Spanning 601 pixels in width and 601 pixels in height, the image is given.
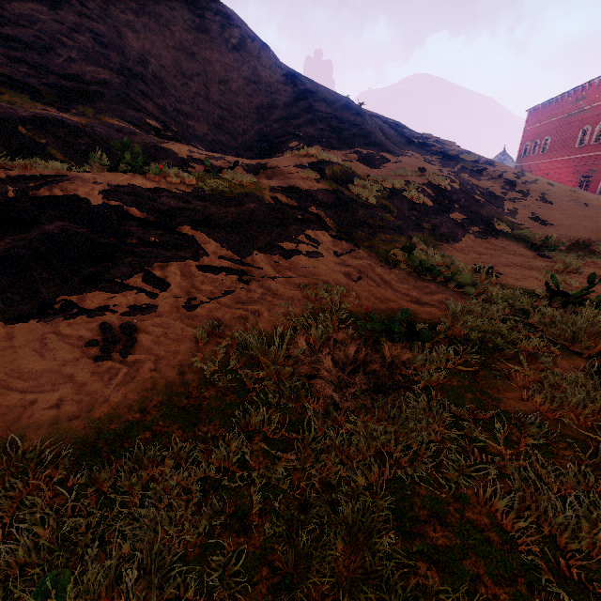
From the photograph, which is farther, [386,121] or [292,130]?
[386,121]

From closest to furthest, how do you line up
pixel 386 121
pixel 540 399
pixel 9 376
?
pixel 9 376 → pixel 540 399 → pixel 386 121

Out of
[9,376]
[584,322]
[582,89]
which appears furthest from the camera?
[582,89]

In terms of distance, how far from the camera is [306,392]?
2.41 m

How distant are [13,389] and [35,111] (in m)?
6.58

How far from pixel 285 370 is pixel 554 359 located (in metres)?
2.98

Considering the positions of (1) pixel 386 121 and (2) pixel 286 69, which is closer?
(2) pixel 286 69

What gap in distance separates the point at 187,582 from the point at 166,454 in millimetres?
699

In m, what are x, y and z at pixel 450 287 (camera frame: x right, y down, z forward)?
(2.66, -0.23, 5.34)

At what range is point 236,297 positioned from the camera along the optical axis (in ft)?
12.4

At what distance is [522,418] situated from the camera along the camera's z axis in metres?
2.30

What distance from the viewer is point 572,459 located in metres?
2.04

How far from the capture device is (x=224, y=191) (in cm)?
541

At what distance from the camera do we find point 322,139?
44.3 feet

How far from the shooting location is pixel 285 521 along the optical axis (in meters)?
1.61

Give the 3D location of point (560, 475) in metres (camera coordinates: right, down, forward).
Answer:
(1.63, 1.10, 1.89)

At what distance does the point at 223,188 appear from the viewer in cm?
541

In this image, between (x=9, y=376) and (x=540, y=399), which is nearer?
(x=9, y=376)

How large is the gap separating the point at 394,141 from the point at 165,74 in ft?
38.4

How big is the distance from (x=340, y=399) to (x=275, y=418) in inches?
20.8

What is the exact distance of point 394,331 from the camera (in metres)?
3.39

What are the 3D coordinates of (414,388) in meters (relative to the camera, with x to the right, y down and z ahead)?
(0.98, 0.75, 2.58)

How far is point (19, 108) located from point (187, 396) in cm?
694
